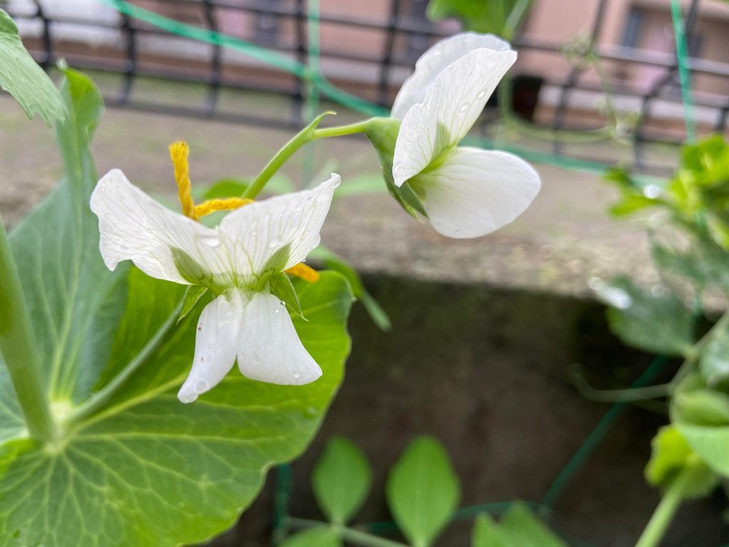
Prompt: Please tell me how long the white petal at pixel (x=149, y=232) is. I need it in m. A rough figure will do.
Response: 0.02m

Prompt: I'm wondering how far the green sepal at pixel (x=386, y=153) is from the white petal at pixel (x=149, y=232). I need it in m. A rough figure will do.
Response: 0.03m

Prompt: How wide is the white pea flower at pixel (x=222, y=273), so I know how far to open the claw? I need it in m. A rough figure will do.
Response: 0.03m

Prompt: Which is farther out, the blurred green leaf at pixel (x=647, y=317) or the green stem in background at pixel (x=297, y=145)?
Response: The blurred green leaf

